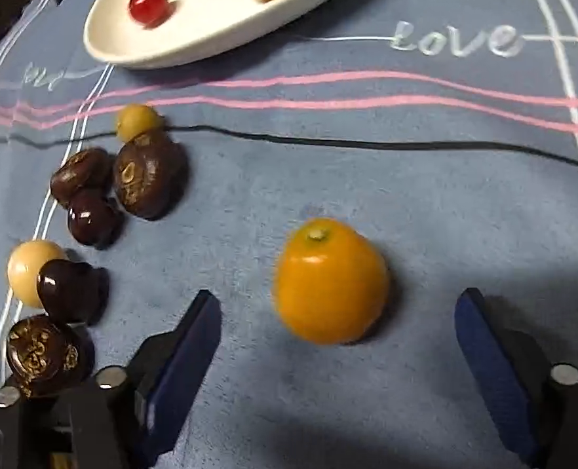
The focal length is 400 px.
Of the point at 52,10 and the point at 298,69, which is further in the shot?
the point at 52,10

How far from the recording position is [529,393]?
0.063m

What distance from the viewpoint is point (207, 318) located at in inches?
4.18

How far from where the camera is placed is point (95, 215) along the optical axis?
19.3cm

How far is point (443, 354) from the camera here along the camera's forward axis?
0.397ft

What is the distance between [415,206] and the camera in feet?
0.471

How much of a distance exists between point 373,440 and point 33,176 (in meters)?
0.287

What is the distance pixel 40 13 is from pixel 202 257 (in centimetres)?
52.6

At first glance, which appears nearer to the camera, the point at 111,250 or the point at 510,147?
the point at 510,147

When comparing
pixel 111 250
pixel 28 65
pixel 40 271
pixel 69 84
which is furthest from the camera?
pixel 28 65

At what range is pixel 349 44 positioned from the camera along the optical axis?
0.625 ft

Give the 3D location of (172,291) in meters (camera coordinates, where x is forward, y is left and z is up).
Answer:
(0.175, 0.053, -0.026)

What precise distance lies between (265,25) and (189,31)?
0.280ft

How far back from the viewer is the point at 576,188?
116 millimetres

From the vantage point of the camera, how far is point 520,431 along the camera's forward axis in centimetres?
6.0

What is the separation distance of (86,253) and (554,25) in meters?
0.275

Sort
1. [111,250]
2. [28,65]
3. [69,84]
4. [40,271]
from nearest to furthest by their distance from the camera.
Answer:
[40,271] → [111,250] → [69,84] → [28,65]

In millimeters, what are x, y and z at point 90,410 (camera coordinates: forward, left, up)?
(67, 40, -35)

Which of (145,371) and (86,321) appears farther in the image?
(86,321)

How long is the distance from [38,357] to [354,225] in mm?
158

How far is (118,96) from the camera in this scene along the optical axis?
0.253m

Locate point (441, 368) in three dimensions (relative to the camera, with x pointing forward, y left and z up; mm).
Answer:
(120, -48, -45)

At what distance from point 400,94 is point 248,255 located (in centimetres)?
9.6
